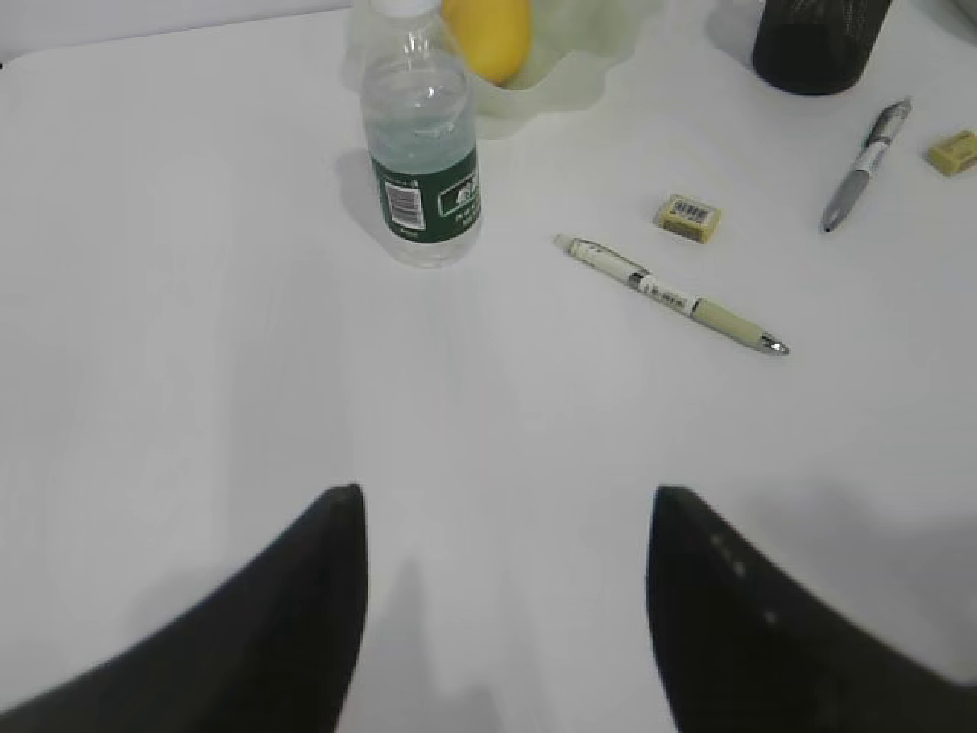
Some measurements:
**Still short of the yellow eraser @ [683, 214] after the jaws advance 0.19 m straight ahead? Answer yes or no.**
Yes.

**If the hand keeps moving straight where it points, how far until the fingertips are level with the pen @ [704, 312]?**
About 0.299 m.

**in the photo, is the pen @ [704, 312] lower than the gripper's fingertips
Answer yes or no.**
No.

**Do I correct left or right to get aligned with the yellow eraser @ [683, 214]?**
Right.

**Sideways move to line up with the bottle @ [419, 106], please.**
Left: 0.039 m.

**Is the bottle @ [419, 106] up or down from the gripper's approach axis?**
Up.

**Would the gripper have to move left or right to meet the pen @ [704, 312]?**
Right.

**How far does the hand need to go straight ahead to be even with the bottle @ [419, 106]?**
About 0.285 m.

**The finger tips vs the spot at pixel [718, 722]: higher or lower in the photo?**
Higher.

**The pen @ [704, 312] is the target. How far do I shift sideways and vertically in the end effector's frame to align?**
Right: 0.116 m, then down: 0.061 m.

